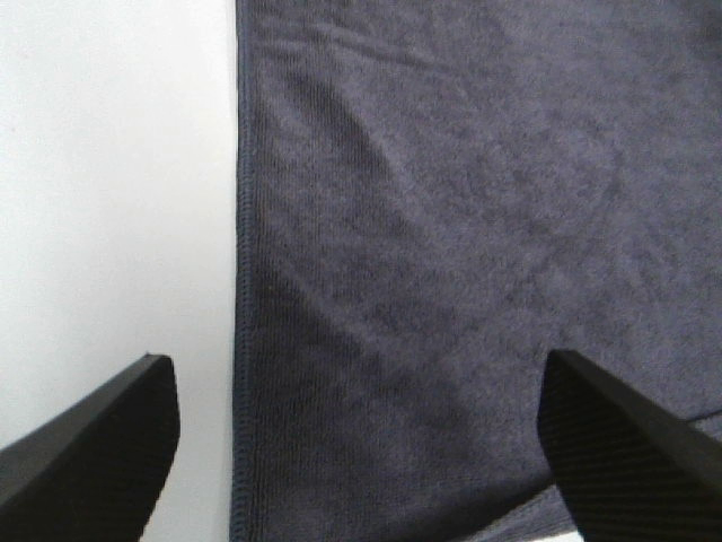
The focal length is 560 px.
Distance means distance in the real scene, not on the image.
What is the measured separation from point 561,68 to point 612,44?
0.136 feet

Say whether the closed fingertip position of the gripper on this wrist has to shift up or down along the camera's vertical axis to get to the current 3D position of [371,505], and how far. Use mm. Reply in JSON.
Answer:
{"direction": "down", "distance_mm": 53}

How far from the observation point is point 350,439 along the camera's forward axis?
0.188 m

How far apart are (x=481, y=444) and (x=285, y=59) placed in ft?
0.566

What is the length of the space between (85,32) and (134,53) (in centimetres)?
2.0

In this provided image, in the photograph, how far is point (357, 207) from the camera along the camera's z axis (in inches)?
8.74

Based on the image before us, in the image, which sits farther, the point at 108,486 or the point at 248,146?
the point at 248,146

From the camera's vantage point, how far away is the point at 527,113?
266 mm

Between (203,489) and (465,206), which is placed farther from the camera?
(465,206)

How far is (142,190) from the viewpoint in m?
0.201

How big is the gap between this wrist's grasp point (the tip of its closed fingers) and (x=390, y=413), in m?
0.080

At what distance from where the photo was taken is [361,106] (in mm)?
240

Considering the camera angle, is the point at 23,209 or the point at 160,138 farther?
the point at 160,138

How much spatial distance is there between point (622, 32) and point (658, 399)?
0.644 ft

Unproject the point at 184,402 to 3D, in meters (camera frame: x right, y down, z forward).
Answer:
(-0.056, 0.050, 0.180)

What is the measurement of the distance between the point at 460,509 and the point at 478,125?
159 millimetres

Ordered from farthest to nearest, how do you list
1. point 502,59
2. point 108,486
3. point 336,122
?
point 502,59 → point 336,122 → point 108,486

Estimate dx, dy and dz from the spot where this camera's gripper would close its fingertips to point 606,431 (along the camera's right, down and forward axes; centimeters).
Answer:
(4.2, 0.0, -2.6)

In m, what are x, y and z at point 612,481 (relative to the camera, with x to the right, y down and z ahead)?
(0.042, 0.039, 0.093)

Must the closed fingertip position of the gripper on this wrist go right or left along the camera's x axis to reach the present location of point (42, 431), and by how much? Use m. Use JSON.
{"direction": "left", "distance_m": 0.048}

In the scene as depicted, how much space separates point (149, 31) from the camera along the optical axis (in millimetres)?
226

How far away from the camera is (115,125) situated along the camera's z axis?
0.680ft

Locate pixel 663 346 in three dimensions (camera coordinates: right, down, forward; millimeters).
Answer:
(130, 42, 239)

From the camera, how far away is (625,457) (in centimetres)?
8.9

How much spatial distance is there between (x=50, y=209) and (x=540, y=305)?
187 millimetres

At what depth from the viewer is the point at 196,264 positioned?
7.76 inches

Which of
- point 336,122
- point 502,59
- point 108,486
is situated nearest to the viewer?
point 108,486
